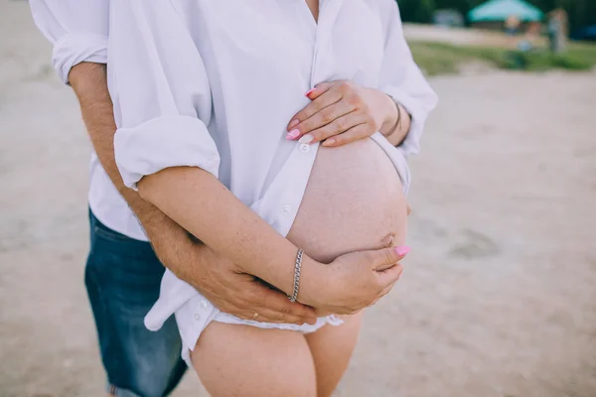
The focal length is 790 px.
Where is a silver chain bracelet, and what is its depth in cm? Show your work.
Pixel: (297, 276)
Opposite edges: (293, 301), (300, 249)
Size in the image = sqrt((300 - 293)**2 + (301 - 249)**2) = 52 px
Actual size ~ 6.0 cm
Distance from the camera = focal length * actual size / size in the image = 790 * 6.0 / 52 = 91.2 cm
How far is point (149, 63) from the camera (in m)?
0.885
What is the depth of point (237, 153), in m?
0.950
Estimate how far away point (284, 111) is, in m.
0.960
